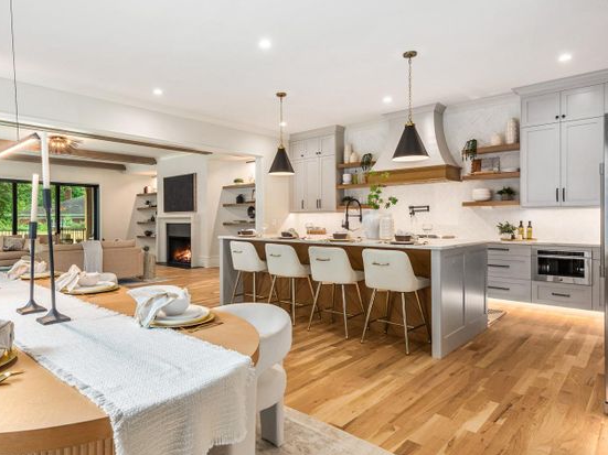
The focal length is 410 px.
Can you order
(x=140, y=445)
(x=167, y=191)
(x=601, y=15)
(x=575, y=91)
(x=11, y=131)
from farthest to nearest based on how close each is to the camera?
(x=167, y=191) → (x=11, y=131) → (x=575, y=91) → (x=601, y=15) → (x=140, y=445)

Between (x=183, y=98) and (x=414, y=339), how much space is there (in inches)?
156

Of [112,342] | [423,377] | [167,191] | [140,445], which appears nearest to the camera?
[140,445]

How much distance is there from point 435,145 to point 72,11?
4.71 meters

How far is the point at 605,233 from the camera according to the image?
2629 millimetres

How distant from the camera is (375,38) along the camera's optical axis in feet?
12.2

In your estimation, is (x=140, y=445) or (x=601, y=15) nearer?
(x=140, y=445)

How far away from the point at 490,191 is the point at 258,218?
11.4ft

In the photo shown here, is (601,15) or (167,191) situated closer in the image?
(601,15)

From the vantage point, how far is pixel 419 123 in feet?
20.0

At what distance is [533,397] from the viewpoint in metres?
2.72

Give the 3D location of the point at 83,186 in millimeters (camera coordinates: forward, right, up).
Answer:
(10299, -5918, 1089)

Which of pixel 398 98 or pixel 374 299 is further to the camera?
pixel 398 98

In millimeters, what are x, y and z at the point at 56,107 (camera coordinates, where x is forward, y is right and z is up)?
(4406, -2860, 1386)

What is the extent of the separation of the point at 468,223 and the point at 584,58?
2.41 metres

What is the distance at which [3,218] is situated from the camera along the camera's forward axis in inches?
366

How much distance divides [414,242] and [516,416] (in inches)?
61.2

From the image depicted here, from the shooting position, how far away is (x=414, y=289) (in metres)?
3.37

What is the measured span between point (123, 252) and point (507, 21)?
243 inches

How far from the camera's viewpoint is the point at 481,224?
6.10 metres

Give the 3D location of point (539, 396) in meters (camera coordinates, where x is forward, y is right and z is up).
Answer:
(2.74, 1.42, -1.04)

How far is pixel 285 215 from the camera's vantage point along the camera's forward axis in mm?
7565

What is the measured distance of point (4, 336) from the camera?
0.95 metres
